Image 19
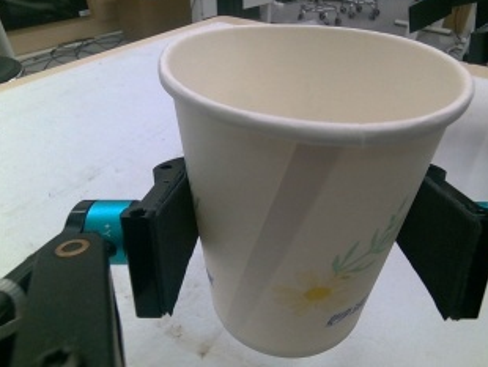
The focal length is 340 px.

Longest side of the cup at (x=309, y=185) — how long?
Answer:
approximately 0.080 m
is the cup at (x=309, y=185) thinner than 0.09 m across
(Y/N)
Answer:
Y
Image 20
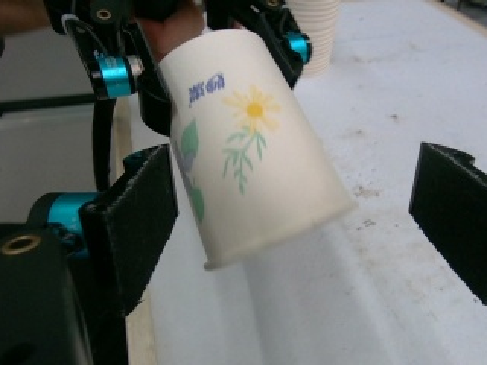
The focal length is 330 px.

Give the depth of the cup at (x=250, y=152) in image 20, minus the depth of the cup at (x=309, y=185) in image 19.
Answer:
0.048 m
